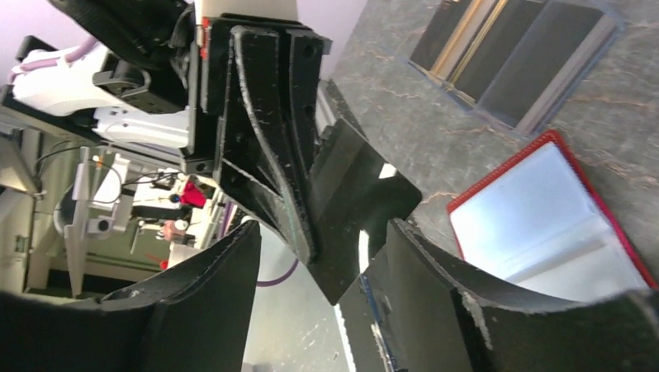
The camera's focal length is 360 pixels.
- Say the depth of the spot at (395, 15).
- roughly 0.518 m
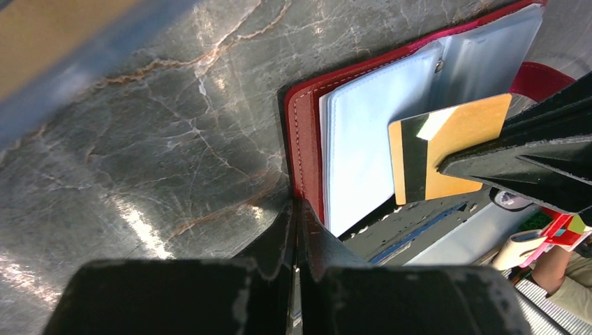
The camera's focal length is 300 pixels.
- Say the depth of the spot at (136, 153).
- roughly 0.092 m
